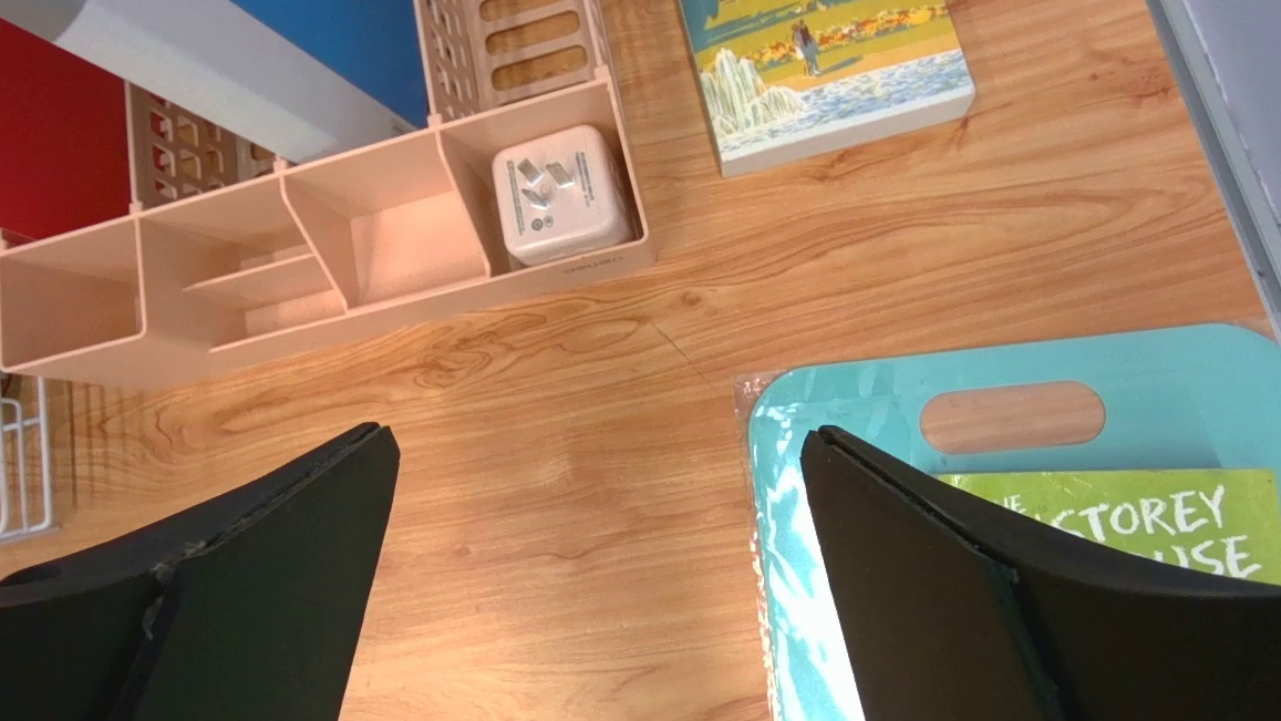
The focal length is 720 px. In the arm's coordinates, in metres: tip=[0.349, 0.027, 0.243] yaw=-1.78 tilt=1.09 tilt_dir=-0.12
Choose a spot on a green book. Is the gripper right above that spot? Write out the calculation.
Green book: at (1194, 518)
Spot straight below the gripper: (673, 477)
Error right in the image ≈ 0.221 m
Error up in the image ≈ -0.021 m
Image right, in the arm's axes = (cos(yaw), sin(yaw)) = (cos(-1.78), sin(-1.78)) = (-0.208, -0.978)
Image up, in the arm's axes = (-sin(yaw), cos(yaw)) = (0.978, -0.208)
Move = error right × image right + error up × image up = 0.221 × (-0.208, -0.978) + (-0.021) × (0.978, -0.208) = (-0.067, -0.212) m
New position = tip + move = (0.349, 0.027) + (-0.067, -0.212) = (0.282, -0.185) m
Distance to move = √((-0.067)² + (-0.212)²) = 0.222 m
Lined up (within 0.02 m)? 0.222 ≥ 0.02, so no
